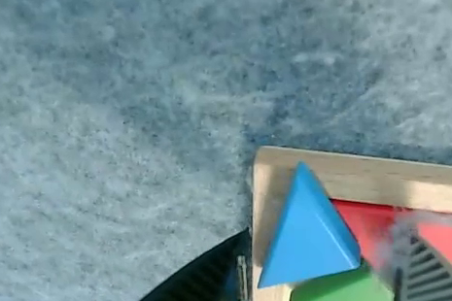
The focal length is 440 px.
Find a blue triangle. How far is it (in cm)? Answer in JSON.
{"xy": [314, 244], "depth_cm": 11.3}
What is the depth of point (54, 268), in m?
0.174
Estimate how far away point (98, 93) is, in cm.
12.1
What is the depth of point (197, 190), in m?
0.137
